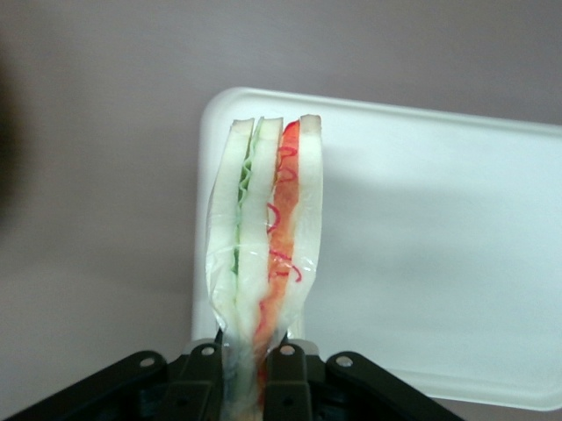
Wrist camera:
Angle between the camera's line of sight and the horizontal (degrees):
75
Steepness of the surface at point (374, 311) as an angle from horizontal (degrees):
0
